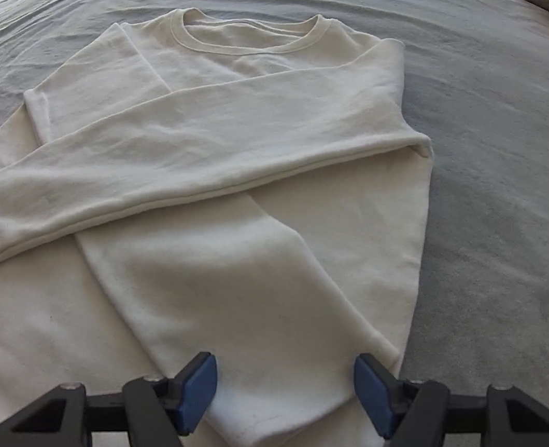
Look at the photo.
Prompt: Measure the straight-line distance from the surface at (142,122) to the surface at (300,219). Answer in a sentence.
Response: The Euclidean distance from the surface at (142,122) to the surface at (300,219) measures 13.1 centimetres.

Prompt: what's the real distance the surface at (229,106) to the surface at (322,206)
Answer in a sentence.
Response: The distance from the surface at (229,106) to the surface at (322,206) is 10.4 centimetres.

Prompt: Which sits in front relative to the camera, the surface at (118,40) or the surface at (272,274)? Answer in a sentence.
Response: Of the surface at (118,40) and the surface at (272,274), the camera is closer to the surface at (272,274).

Prompt: What depth would a depth sensor at the camera report for the surface at (300,219)? Answer in a sentence.
Response: The surface at (300,219) lies at roughly 20.2 centimetres from the camera.

Prompt: Could you estimate how far the surface at (55,400) is from the camera? Answer in a sentence.
Response: The surface at (55,400) appears at a camera distance of 7.5 centimetres.

Prompt: In the actual world, the surface at (118,40) is how far from the surface at (272,274)? Answer in a sentence.
Response: The distance from the surface at (118,40) to the surface at (272,274) is 31.1 centimetres.

Prompt: in the picture how much farther away the surface at (229,106) is than the surface at (322,206)
Answer in a sentence.
Response: Subtracting the depth of the surface at (322,206) from that of the surface at (229,106) gives 5.1 centimetres.

Prompt: Tell me the distance from the camera to the surface at (142,122). Answer in a sentence.
Response: The surface at (142,122) lies at roughly 24.6 centimetres from the camera.

